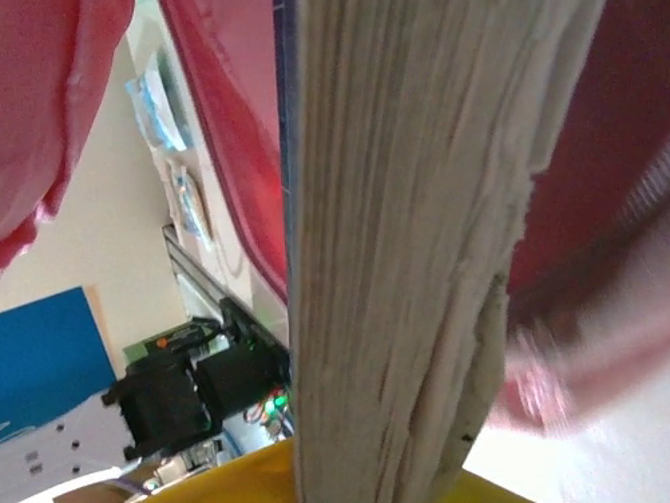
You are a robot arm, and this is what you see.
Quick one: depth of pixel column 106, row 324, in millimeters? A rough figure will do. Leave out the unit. 741
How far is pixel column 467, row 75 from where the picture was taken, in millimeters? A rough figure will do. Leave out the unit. 51
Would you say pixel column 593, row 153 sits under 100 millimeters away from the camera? No
